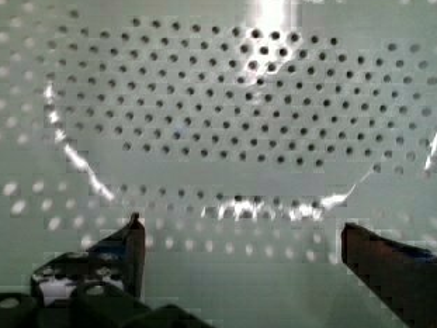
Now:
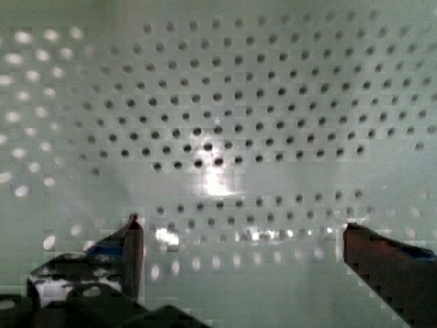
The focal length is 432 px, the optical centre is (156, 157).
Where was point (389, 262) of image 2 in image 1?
on the gripper
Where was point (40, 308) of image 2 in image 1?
on the gripper
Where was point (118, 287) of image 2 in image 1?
on the gripper
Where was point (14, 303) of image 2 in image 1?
on the gripper
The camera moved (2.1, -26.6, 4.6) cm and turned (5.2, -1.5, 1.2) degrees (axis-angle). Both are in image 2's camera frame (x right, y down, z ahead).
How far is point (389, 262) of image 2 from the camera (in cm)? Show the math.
In image 1: it moves with the camera, so can't triangulate
Estimated depth ≈ 14.1 cm
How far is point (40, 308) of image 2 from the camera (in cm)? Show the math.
In image 1: it moves with the camera, so can't triangulate
Estimated depth ≈ 10.2 cm
